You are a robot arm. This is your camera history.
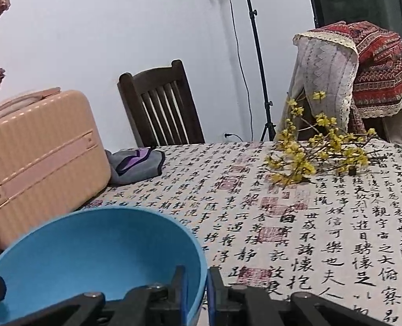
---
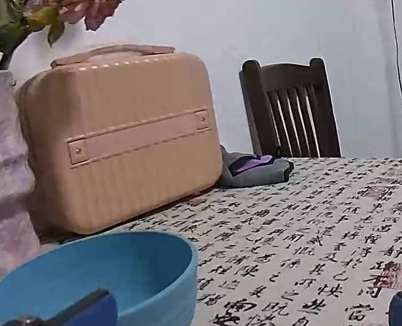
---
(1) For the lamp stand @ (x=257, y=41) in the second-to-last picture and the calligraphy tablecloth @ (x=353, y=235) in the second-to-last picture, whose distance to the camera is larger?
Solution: The more distant is the lamp stand.
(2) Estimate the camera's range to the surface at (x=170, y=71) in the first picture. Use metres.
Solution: Close to 1.223m.
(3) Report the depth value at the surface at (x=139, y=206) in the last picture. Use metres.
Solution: Maybe 0.617m.
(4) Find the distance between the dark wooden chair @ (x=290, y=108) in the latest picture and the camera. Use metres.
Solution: 1.200m, roughly.
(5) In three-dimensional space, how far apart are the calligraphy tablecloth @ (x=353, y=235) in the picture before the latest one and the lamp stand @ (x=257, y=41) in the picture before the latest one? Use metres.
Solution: ~1.565m
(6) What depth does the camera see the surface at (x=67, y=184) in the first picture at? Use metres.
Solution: 0.540m.
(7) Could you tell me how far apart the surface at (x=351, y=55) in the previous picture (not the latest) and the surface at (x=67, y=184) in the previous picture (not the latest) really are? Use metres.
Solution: About 0.981m.
